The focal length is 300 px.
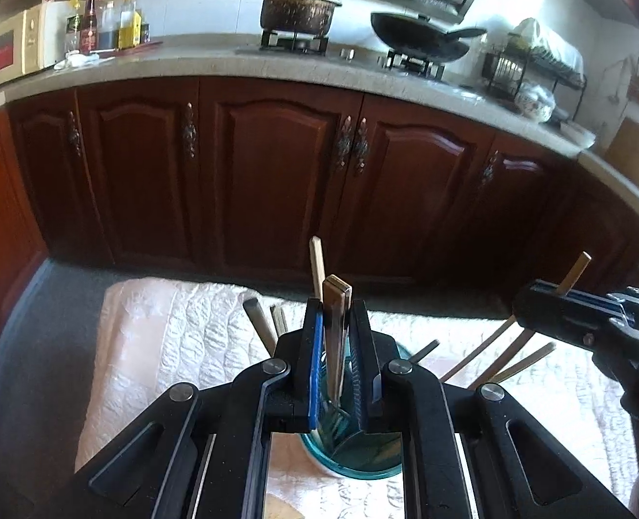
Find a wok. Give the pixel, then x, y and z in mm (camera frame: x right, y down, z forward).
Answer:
(421,39), at (285, -624, 652)

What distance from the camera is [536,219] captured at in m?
0.910

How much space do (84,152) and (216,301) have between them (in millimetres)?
748

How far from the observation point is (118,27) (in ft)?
2.086

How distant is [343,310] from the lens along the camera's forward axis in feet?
0.380

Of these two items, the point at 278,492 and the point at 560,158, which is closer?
the point at 278,492

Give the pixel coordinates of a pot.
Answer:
(299, 9)

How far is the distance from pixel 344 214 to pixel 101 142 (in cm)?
76.4

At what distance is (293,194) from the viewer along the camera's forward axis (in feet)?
2.686

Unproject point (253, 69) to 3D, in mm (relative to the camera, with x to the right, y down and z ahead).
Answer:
(-154, -421, 565)

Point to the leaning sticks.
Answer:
(501, 360)

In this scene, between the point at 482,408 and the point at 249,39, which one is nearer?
the point at 482,408

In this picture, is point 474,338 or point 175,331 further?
point 474,338

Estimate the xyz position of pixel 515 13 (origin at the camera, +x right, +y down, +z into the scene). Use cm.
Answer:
(85.7, -107.2, 76.8)

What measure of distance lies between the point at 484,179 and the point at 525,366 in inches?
31.30

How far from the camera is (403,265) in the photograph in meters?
1.027

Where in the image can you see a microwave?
(11, 47)

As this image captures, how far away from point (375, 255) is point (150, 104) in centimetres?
82.2

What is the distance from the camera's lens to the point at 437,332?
14.59 inches

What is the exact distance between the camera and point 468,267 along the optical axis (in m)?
1.057

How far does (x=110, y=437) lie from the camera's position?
0.231 m
